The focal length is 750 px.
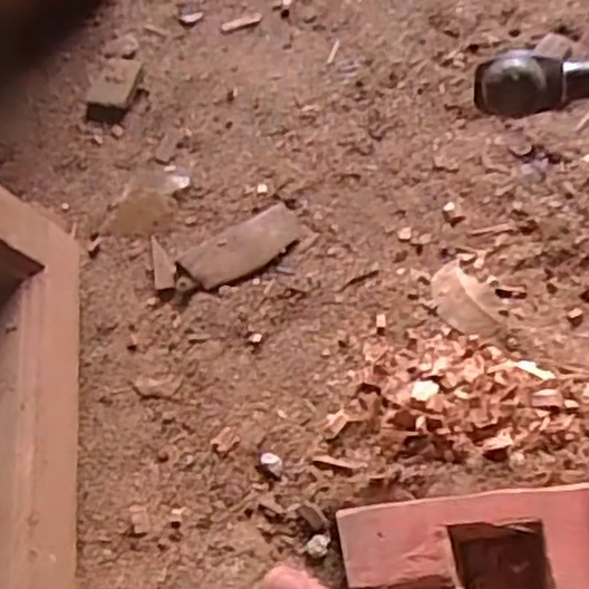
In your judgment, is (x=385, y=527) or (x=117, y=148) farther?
(x=117, y=148)

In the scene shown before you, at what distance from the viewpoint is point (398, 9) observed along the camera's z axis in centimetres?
67.7

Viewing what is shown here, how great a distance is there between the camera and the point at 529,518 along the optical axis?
441 millimetres

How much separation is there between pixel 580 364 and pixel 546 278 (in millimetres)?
71

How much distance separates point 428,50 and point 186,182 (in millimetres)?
242

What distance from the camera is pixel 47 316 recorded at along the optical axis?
0.507m

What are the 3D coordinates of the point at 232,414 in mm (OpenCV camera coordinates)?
(-43, 84, 528)

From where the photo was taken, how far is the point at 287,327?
55.3 cm

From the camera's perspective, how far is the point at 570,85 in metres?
0.327

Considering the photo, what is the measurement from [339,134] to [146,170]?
0.526 ft

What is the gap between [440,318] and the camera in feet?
1.797

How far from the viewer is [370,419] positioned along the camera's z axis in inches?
20.18

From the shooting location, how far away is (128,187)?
0.598m

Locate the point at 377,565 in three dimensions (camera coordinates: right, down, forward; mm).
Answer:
(49, 159, 441)

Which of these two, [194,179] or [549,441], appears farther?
[194,179]

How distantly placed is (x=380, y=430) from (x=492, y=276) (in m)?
0.148

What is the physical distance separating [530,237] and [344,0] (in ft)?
0.955

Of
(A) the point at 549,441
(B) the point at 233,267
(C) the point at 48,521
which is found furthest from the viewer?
(B) the point at 233,267

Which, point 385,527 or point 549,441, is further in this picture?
point 549,441

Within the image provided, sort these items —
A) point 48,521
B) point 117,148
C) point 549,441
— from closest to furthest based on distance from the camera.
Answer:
point 48,521 < point 549,441 < point 117,148

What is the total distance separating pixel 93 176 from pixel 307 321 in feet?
0.714

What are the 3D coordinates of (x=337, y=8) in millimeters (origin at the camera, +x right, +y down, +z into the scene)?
(40, -263, 691)

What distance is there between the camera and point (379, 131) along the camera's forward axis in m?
0.618
